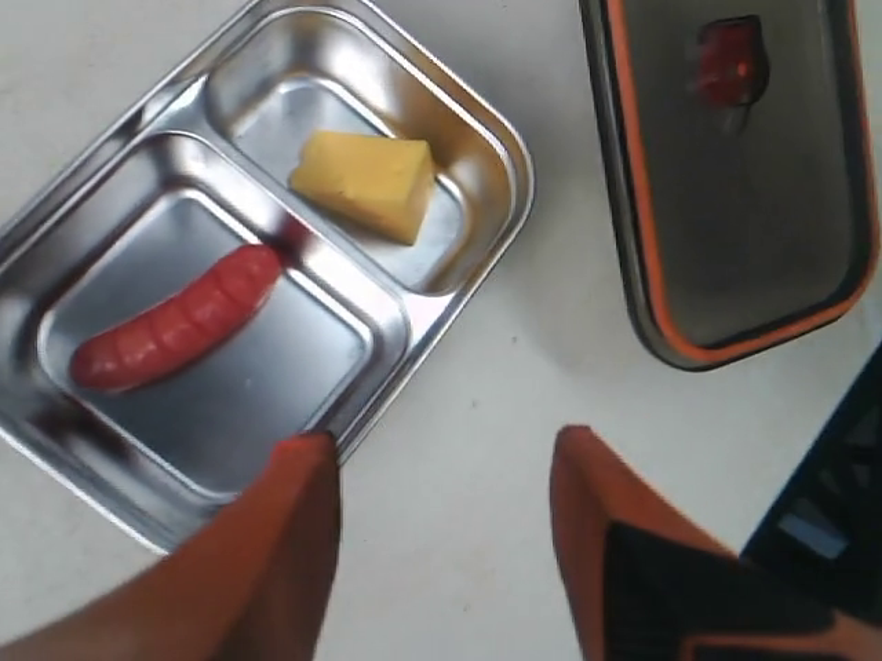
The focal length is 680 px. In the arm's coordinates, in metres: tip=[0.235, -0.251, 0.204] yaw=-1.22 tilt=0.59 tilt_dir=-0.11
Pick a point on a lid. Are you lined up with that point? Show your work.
Lid: at (731, 99)
Spot straight below the gripper: (314, 437)
Offset right in the image ≈ 0.149 m
Offset up in the image ≈ 0.137 m
Image right, in the arm's axes = (cos(yaw), sin(yaw)) = (cos(-1.22), sin(-1.22)) = (0.344, -0.939)
Image up, in the arm's axes = (-sin(yaw), cos(yaw)) = (0.939, 0.344)
Move = offset right * image right + offset up * image up = 0.149 * (0.344, -0.939) + 0.137 * (0.939, 0.344) = (0.180, -0.093) m
Goal = tip + move = (0.235, -0.251) + (0.180, -0.093) = (0.415, -0.344) m
Length of the move = sqrt(0.180^2 + (-0.093)^2) = 0.203 m
Lined up (within 0.02 m)? 0.203 >= 0.02, so no
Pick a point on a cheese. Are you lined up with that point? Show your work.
Cheese: at (375, 179)
Spot straight below the gripper: (314, 437)
Offset right in the image ≈ 0.019 m
Offset up in the image ≈ 0.116 m
Image right, in the arm's axes = (cos(yaw), sin(yaw)) = (cos(-1.22), sin(-1.22)) = (0.344, -0.939)
Image up, in the arm's axes = (-sin(yaw), cos(yaw)) = (0.939, 0.344)
Move = offset right * image right + offset up * image up = 0.019 * (0.344, -0.939) + 0.116 * (0.939, 0.344) = (0.115, 0.022) m
Goal = tip + move = (0.235, -0.251) + (0.115, 0.022) = (0.350, -0.229) m
Length of the move = sqrt(0.115^2 + 0.022^2) = 0.117 m
Lined up (within 0.02 m)? 0.117 >= 0.02, so no
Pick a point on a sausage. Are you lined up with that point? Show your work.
Sausage: at (152, 344)
Spot straight below the gripper: (314, 437)
Offset right in the image ≈ -0.070 m
Offset up in the image ≈ 0.038 m
Image right, in the arm's axes = (cos(yaw), sin(yaw)) = (cos(-1.22), sin(-1.22)) = (0.344, -0.939)
Image up, in the arm's axes = (-sin(yaw), cos(yaw)) = (0.939, 0.344)
Move = offset right * image right + offset up * image up = -0.070 * (0.344, -0.939) + 0.038 * (0.939, 0.344) = (0.012, 0.079) m
Goal = tip + move = (0.235, -0.251) + (0.012, 0.079) = (0.247, -0.172) m
Length of the move = sqrt(0.012^2 + 0.079^2) = 0.080 m
Lined up (within 0.02 m)? 0.080 >= 0.02, so no
